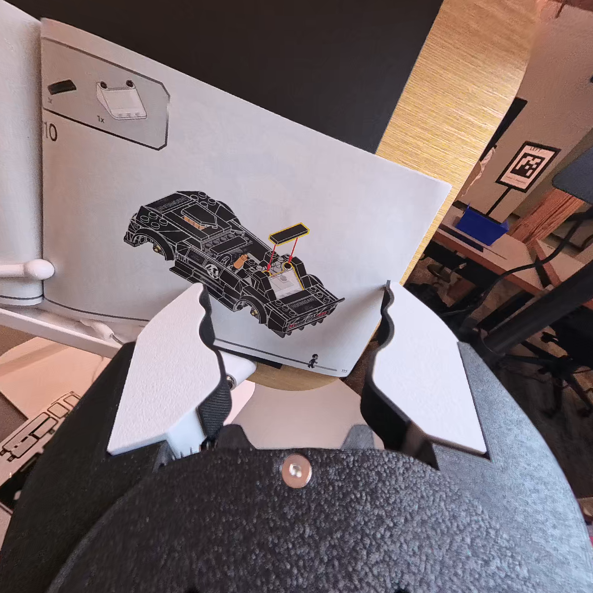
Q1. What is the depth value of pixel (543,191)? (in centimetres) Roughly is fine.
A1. Its depth is about 372 centimetres.

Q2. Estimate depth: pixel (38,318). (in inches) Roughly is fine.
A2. It's 5 inches away.

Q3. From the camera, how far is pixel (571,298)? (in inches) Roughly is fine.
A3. I'd say 8 inches.

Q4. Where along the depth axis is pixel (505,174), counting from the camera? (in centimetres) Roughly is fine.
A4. Close to 197 centimetres.

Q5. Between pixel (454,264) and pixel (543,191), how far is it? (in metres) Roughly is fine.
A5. Straight line: 4.09 metres.

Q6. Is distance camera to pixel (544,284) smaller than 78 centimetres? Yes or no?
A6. no

